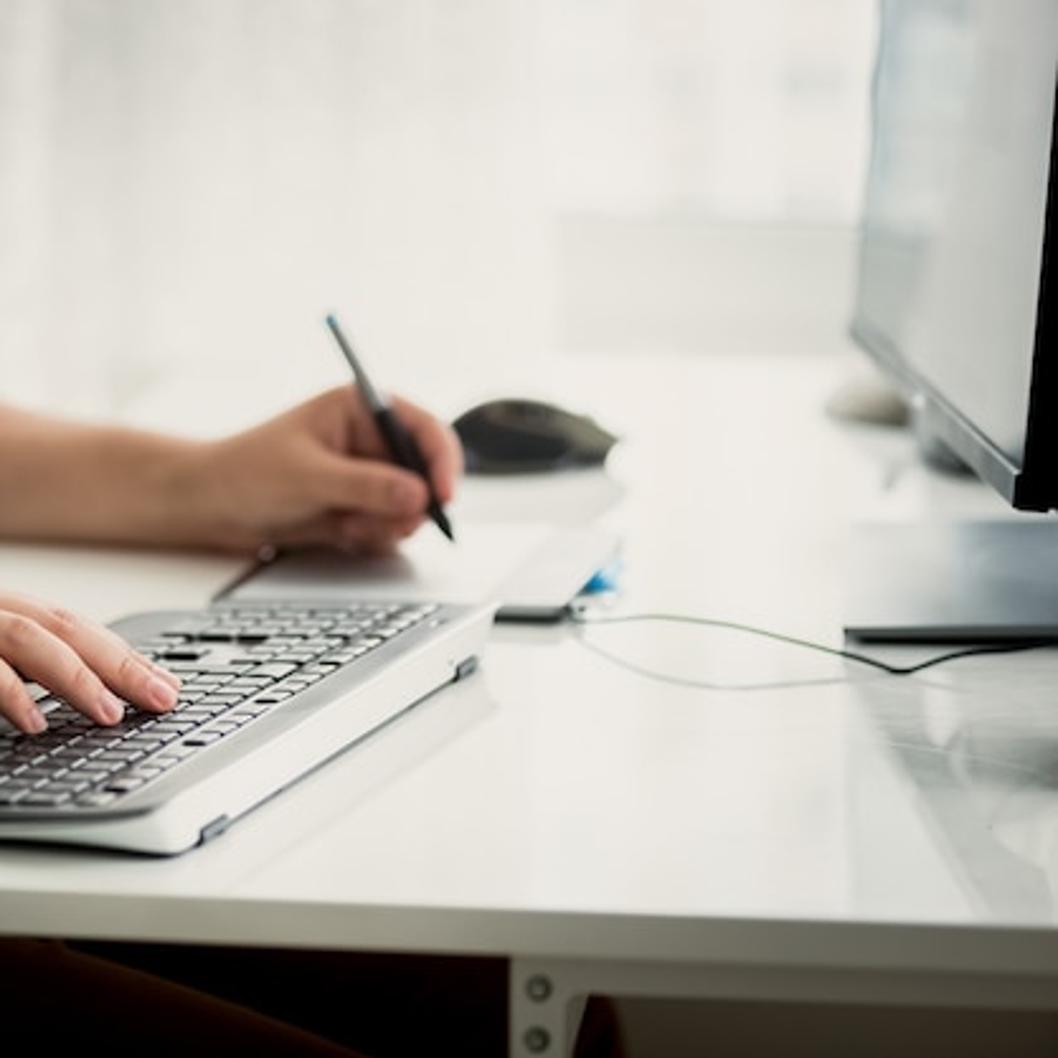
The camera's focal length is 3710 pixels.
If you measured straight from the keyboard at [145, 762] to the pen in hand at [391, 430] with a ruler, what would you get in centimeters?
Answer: 47 centimetres
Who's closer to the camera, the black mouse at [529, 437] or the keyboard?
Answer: the keyboard
